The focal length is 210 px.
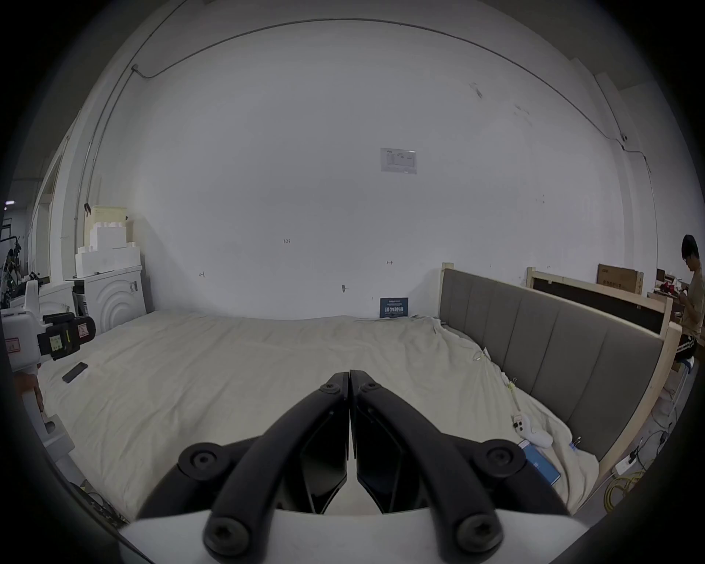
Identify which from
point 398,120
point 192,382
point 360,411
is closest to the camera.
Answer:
point 360,411

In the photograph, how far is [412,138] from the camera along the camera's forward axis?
1092 millimetres

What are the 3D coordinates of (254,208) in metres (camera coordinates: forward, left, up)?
(1.136, 0.604, 0.457)

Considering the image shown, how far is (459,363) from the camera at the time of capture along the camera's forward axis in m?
0.64

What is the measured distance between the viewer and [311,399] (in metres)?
0.08

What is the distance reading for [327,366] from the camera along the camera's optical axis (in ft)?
2.28

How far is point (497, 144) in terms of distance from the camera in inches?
42.88

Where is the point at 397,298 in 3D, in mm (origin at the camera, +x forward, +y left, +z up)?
(1262, -277, -97)

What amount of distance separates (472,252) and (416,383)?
40.15 inches

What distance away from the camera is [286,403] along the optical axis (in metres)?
0.50

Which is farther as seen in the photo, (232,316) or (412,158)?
(232,316)

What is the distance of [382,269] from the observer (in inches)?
48.45

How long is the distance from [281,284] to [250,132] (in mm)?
1054

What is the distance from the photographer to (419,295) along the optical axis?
49.73 inches

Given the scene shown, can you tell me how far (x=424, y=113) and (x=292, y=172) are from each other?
3.227 feet

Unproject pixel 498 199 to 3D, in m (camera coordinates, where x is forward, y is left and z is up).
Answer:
(1.166, -1.024, 0.583)

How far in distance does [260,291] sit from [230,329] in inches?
13.04

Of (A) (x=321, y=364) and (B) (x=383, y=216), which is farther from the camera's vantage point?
(B) (x=383, y=216)

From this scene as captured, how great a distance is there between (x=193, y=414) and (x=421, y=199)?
1441mm

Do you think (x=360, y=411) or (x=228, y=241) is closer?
(x=360, y=411)

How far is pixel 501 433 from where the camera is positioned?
1.073 feet

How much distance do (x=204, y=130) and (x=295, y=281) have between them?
1367 mm

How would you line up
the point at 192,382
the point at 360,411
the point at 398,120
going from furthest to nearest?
the point at 398,120
the point at 192,382
the point at 360,411
